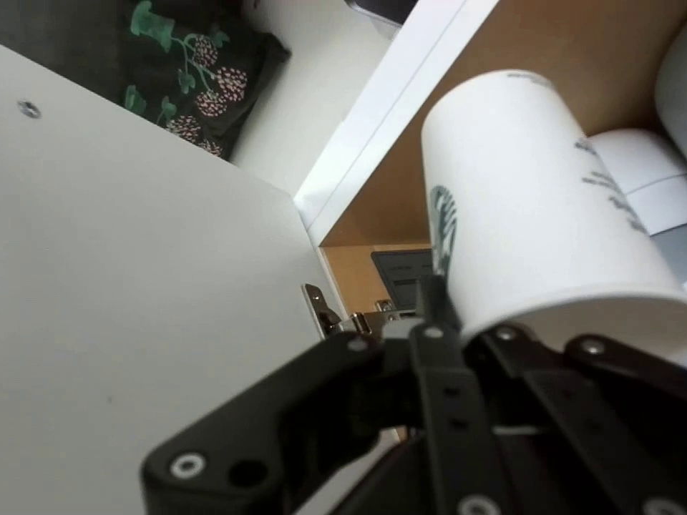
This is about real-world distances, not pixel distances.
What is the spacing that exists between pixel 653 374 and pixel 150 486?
0.327ft

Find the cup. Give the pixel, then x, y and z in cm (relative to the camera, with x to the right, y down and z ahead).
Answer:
(541, 207), at (5.3, -1.3, 14.0)

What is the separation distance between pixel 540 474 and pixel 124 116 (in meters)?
0.278

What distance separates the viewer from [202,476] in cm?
8.3

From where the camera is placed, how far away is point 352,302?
37.8 cm

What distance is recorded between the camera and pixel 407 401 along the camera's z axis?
0.123 meters

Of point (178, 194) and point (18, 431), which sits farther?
point (178, 194)

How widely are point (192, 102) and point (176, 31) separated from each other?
0.142 meters

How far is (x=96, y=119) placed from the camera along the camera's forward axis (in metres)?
0.267

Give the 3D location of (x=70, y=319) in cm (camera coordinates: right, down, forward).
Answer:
(-9.7, 2.2, 18.6)

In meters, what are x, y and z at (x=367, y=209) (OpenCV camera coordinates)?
(0.018, -0.036, 0.386)

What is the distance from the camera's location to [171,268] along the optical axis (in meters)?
0.247

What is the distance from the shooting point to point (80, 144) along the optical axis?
244 mm

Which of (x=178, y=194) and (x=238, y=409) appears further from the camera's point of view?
(x=178, y=194)

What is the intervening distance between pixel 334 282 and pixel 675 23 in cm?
27.9

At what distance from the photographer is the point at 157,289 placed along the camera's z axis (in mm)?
232

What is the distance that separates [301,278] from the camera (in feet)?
1.151

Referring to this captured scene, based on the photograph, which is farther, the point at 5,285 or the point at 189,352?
the point at 189,352
